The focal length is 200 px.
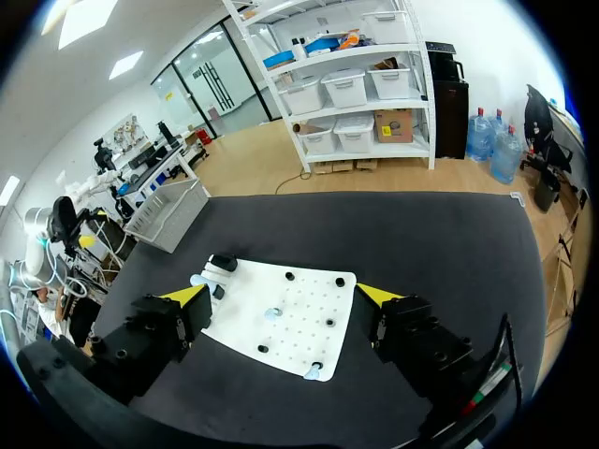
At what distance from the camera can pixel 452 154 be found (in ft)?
3.973

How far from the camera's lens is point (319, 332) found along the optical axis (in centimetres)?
22.7

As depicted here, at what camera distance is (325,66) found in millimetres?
1374

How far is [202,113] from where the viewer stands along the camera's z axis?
3671 mm

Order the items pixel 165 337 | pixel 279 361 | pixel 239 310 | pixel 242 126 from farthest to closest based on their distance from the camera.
pixel 242 126
pixel 239 310
pixel 279 361
pixel 165 337

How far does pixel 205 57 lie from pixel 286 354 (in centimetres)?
434.9

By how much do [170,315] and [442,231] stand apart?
0.350 m

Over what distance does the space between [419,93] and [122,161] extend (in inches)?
194.57

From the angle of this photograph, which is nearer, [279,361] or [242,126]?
[279,361]

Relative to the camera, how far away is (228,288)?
32.9 centimetres

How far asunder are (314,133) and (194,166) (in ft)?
9.374

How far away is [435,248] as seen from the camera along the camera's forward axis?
0.238 meters

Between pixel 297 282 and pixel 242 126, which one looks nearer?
pixel 297 282

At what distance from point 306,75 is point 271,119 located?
2054 millimetres

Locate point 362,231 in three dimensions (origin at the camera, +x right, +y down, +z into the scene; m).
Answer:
(0.125, 0.022, 0.316)

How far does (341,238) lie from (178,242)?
0.439 meters

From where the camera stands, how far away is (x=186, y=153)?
3.181m

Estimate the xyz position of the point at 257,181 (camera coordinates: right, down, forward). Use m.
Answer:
(-0.322, -0.390, 2.077)

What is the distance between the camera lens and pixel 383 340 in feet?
0.223

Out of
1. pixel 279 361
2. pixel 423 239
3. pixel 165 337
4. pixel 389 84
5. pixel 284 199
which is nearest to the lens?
pixel 165 337

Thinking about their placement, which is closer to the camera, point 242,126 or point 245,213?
point 245,213

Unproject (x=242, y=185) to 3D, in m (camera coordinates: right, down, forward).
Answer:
(-0.500, -0.363, 2.140)

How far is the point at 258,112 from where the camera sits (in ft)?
11.099
